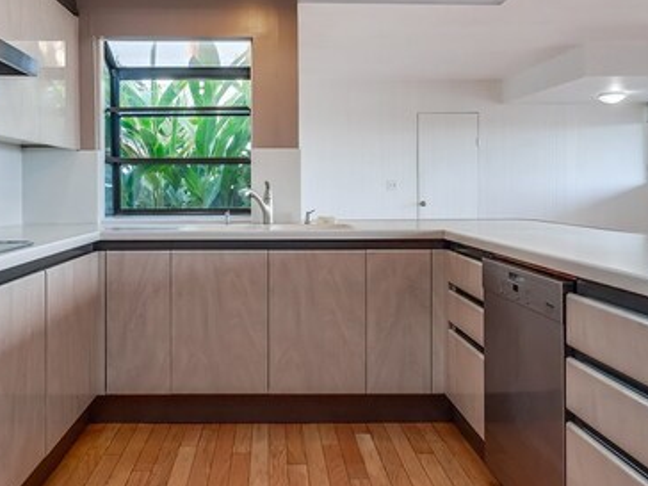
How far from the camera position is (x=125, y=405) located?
271 centimetres

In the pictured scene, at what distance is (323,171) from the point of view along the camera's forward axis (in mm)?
7697

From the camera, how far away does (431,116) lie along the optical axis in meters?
7.85

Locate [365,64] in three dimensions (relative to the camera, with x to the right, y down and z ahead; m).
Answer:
(0.45, -1.99, 6.72)

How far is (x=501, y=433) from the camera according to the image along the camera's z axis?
208cm

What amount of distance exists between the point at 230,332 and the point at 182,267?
360 millimetres

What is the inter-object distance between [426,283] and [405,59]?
432 centimetres

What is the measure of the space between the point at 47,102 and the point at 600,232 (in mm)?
2379

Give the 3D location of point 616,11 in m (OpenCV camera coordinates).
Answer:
(2.23, -1.78, 4.81)

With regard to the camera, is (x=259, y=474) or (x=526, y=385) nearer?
(x=526, y=385)

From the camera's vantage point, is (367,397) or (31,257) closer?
(31,257)

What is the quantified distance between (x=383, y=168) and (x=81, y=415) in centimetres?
585

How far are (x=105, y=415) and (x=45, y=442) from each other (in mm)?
673

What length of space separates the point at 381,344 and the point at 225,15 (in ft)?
6.21

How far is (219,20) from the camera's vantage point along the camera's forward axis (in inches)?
124

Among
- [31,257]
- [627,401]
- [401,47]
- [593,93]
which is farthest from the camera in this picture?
[593,93]

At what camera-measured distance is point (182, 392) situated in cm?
270

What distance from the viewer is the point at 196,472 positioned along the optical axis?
2256 mm

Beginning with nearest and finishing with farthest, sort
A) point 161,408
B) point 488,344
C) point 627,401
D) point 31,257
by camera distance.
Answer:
point 627,401 < point 31,257 < point 488,344 < point 161,408

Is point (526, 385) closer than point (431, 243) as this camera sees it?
Yes

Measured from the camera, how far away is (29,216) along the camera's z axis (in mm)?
3019

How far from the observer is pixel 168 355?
8.81 feet

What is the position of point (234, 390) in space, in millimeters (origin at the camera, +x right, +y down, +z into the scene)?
(-411, 662, 2720)
